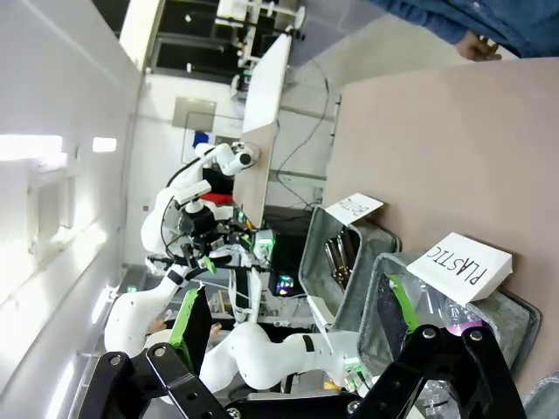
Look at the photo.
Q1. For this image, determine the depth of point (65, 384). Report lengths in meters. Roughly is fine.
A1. Approximately 2.50 meters.

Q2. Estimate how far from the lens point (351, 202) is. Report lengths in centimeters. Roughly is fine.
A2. Approximately 73 centimeters.

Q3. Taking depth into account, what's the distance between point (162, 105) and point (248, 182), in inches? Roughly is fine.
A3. Approximately 162 inches.

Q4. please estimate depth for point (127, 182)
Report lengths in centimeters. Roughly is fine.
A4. Approximately 544 centimeters.

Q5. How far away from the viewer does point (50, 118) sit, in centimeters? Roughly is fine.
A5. Approximately 221 centimeters.

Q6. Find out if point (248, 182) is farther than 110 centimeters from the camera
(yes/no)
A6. Yes.

